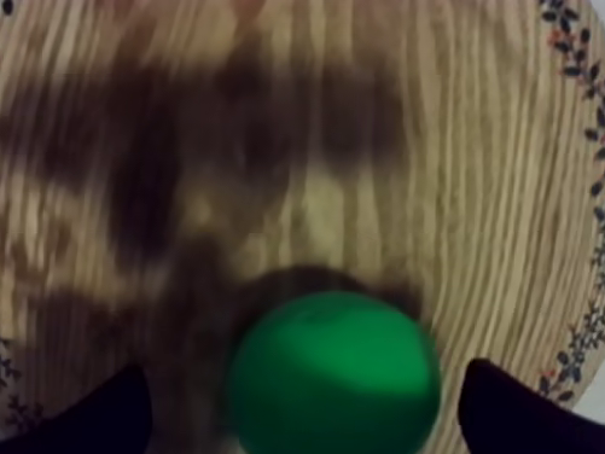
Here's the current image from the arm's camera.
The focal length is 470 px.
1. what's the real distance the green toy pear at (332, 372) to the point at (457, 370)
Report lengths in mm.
71 millimeters
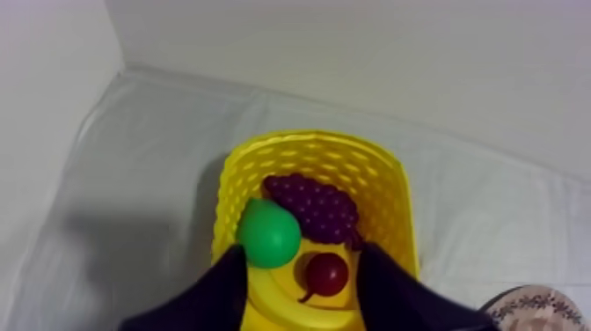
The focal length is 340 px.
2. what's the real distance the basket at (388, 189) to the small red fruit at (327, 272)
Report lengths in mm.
116 millimeters
